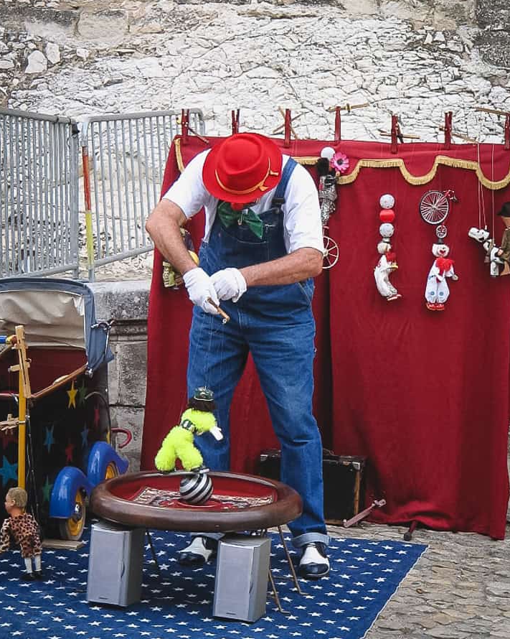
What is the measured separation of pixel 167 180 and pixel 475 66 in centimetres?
557

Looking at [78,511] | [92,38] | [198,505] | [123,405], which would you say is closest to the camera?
[198,505]

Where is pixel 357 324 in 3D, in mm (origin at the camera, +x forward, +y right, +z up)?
(9657, 500, -23)

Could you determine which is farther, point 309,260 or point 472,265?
point 472,265

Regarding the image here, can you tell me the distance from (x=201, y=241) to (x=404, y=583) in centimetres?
259

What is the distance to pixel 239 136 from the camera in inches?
299

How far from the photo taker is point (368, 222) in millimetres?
9574

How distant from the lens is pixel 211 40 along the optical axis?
15780mm

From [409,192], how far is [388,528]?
1639mm

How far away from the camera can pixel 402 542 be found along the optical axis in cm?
914

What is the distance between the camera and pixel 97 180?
43.8 ft

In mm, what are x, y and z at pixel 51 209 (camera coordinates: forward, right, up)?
(11910, -1224, 662)

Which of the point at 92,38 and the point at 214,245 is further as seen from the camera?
the point at 92,38

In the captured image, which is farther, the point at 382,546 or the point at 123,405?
the point at 123,405

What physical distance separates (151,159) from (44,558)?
17.9 ft

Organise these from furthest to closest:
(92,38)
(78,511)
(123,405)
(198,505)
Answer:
(92,38)
(123,405)
(78,511)
(198,505)

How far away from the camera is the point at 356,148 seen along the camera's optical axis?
9589 mm

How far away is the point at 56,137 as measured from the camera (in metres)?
12.0

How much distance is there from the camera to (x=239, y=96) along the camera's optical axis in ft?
51.3

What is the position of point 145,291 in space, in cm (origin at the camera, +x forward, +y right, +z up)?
(1052, -58, 15)

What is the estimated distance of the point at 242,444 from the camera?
10037mm

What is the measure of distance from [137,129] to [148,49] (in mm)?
2670

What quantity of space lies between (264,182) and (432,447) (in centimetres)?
256
